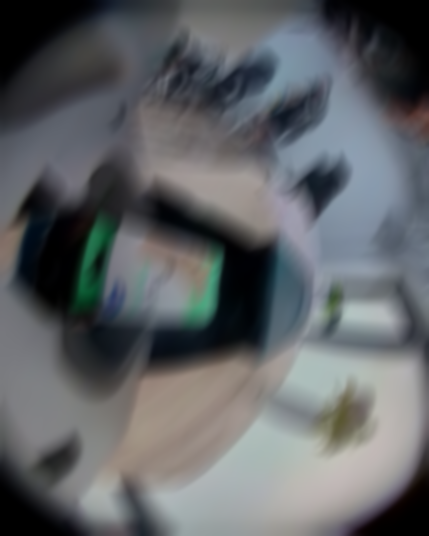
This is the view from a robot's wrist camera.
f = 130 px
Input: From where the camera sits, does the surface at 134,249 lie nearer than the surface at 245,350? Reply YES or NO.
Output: YES
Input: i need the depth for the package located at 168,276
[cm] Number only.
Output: 9.8
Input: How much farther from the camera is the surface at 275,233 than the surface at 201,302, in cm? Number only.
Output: 20.1
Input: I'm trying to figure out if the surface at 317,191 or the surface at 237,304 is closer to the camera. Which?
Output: surface at 237,304
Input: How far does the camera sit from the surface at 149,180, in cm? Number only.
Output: 11.6
